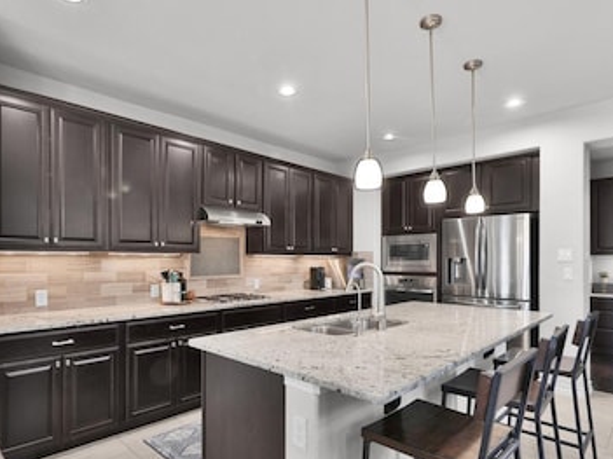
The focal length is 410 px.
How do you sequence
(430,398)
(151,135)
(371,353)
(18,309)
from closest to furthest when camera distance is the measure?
(371,353) < (430,398) < (18,309) < (151,135)

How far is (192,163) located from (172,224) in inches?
24.0

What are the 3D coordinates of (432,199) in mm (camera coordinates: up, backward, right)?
(191, -2938, 872)

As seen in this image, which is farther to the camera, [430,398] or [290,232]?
[290,232]

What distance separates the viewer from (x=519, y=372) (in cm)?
141

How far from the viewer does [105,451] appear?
8.38 feet

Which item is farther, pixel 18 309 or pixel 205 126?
pixel 205 126

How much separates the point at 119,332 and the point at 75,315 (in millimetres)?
356

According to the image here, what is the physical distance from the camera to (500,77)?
10.9ft

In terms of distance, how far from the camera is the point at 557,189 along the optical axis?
13.3ft

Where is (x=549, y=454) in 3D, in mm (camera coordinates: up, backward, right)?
(-1477, -2612, 1569)

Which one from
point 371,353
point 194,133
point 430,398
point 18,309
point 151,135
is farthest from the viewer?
point 194,133

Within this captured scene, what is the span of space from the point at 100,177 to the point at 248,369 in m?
2.12

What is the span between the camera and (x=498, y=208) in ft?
14.6

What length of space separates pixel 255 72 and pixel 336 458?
2672mm

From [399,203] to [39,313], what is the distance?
406 centimetres

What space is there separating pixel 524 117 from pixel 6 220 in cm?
455

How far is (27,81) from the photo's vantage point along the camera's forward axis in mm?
3027

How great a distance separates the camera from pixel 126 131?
3.24 metres

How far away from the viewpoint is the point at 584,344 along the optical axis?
241cm

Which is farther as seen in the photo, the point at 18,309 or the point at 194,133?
the point at 194,133

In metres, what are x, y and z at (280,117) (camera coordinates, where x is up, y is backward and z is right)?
(1.09, -4.15, -0.28)

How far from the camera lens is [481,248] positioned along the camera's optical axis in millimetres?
4402
